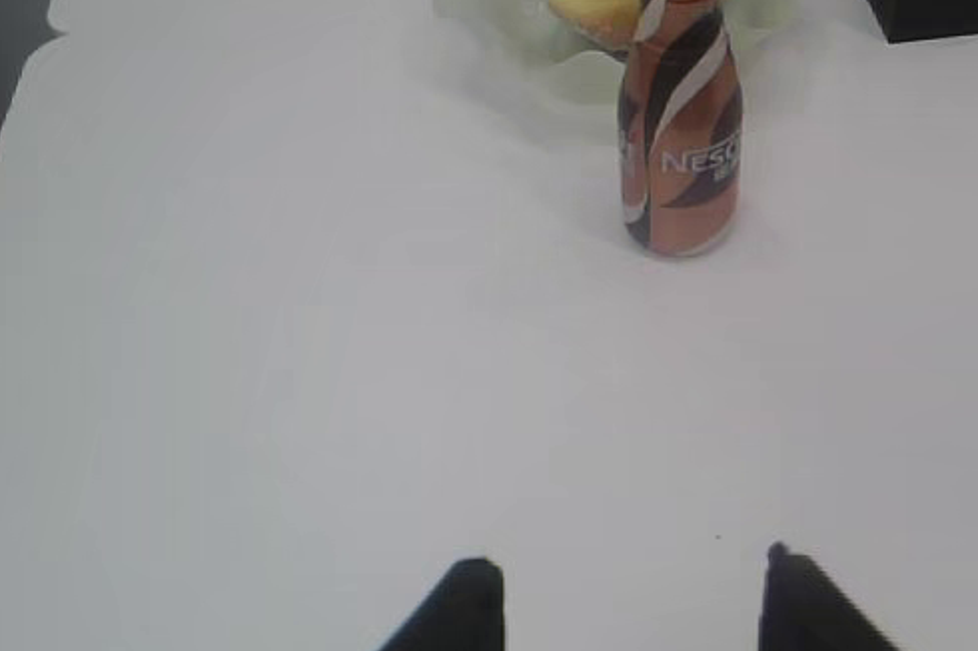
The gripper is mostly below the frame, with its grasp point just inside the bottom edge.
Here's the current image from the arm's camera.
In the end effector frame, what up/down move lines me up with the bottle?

Up 3.3 centimeters.

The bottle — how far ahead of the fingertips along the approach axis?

33.5 centimeters.

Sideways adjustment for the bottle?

Right 2.5 centimeters.

